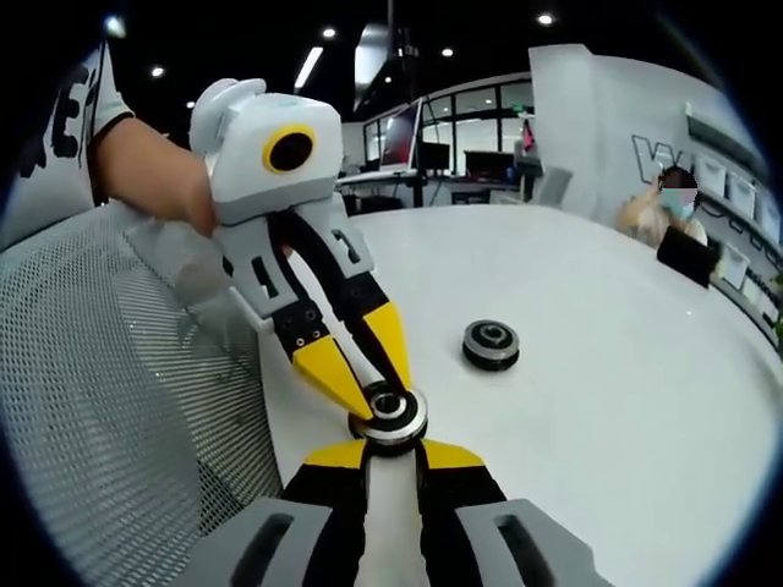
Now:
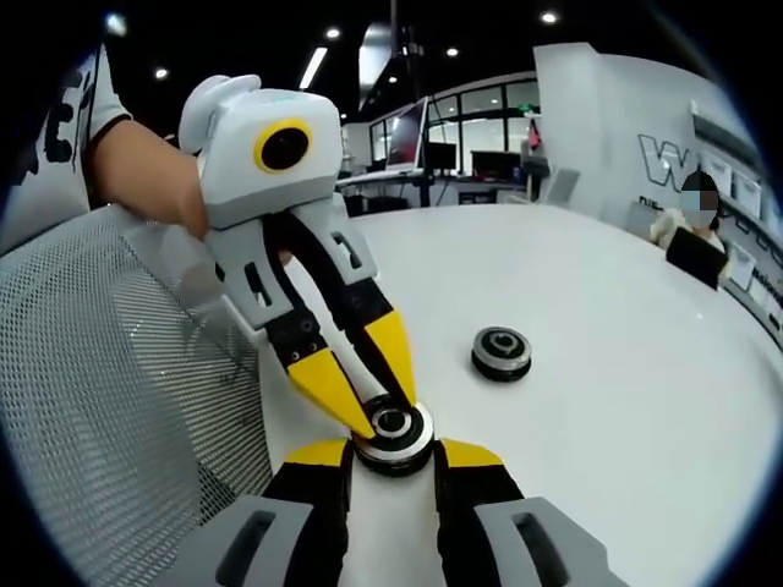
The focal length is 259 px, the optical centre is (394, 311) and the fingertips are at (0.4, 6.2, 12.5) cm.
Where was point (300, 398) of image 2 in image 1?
[303, 385]
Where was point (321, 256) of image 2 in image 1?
[322, 251]
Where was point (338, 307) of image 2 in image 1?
[338, 299]
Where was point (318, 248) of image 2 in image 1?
[320, 244]
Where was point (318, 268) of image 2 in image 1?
[319, 262]
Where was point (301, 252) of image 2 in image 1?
[303, 247]
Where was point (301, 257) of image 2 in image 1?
[303, 252]
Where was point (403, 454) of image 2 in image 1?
[398, 434]
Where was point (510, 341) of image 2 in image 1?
[499, 333]
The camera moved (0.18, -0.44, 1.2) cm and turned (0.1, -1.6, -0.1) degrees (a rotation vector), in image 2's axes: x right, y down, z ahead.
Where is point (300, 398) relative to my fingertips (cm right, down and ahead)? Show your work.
Match in image 1: (303, 385)
Lens distortion: too large to triangulate
Depth by eye ~ 15.7 cm
Right of the camera ~ -6.2 cm
Down from the camera ~ 5.7 cm
Offset = (right, down, depth) - fingertips = (-6.2, 5.7, 15.7) - (0.4, 6.2, 12.5) = (-6.6, -0.5, 3.2) cm
Would closing now pinch that exact spot? no
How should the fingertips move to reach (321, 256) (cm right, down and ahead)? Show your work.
Match in image 1: (322, 251)
Lens distortion: small
With the camera's turn undone = (322, 251) rotated by (-0.1, 1.6, 0.1) degrees = (330, 252)
Disparity in x = 330 - 321 = 9 px, too small to triangulate
Depth by eye ~ 13.4 cm
Right of the camera ~ -4.0 cm
Down from the camera ~ -3.0 cm
Offset = (right, down, depth) - fingertips = (-4.0, -3.0, 13.4) - (0.4, 6.2, 12.5) = (-4.4, -9.2, 0.9) cm
Would closing now pinch that exact spot? no
